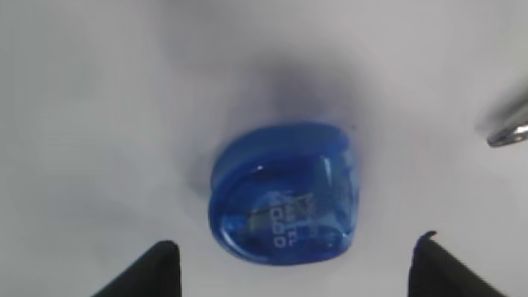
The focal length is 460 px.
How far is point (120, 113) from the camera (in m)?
0.12
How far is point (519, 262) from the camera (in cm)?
16.1
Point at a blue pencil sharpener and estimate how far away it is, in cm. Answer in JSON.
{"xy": [287, 190], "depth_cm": 11.4}
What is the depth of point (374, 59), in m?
0.12
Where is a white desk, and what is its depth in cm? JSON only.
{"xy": [100, 55], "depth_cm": 11.4}
